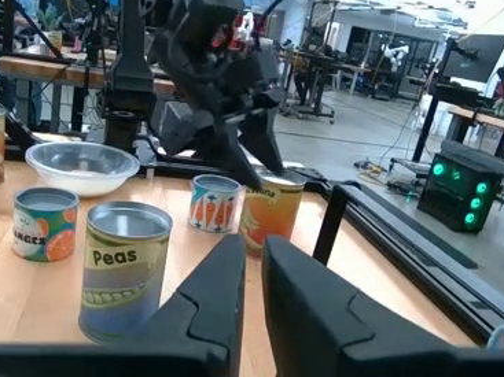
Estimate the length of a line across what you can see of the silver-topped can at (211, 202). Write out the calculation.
Actual size ≈ 5.9 cm
Edges: (191, 199), (235, 207)
Size in the image = √((235 − 191)² + (207 − 199)²) = 45 px
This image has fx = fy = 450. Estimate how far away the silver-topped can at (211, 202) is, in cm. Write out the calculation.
Depth = focal length × actual size ÷ size in the image = 450 × 5.9 ÷ 45 = 59.0 cm
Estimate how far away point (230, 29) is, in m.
0.454
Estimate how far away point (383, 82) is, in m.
5.301
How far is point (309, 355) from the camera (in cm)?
7.5
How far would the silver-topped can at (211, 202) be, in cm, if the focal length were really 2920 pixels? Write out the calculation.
Depth = focal length × actual size ÷ size in the image = 2920 × 5.9 ÷ 45 = 382.8 cm
